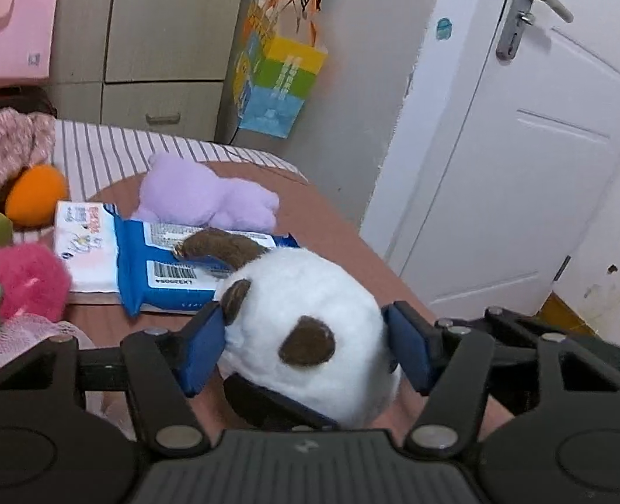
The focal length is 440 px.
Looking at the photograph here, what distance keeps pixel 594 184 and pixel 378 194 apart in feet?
2.70

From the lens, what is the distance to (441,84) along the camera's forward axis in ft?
2.07

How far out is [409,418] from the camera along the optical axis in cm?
22.5

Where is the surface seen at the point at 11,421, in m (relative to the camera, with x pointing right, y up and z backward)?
(-0.051, -0.031, -0.058)

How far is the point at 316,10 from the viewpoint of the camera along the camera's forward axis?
0.74m

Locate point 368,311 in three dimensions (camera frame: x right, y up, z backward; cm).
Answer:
(2.1, -2.1, -15.4)

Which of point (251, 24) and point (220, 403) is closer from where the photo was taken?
point (220, 403)

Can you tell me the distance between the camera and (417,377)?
11.5 centimetres

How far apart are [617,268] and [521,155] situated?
0.73 meters

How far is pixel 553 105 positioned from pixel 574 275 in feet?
2.57

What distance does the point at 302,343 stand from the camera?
14.5cm

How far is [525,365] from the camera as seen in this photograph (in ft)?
0.29

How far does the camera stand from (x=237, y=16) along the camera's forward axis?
1.03m

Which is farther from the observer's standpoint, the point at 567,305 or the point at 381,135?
the point at 567,305

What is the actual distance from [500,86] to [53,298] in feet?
2.48

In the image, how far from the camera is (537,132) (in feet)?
2.68

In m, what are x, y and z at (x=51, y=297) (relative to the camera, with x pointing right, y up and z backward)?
(-0.125, -0.025, -0.186)

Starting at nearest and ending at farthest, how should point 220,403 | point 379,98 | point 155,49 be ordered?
point 220,403, point 379,98, point 155,49

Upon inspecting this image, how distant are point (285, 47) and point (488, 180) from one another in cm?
47.9

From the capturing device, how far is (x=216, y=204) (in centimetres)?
29.9

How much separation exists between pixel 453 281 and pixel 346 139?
0.47 m

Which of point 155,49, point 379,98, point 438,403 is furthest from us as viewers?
point 155,49

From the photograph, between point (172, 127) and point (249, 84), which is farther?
point (172, 127)
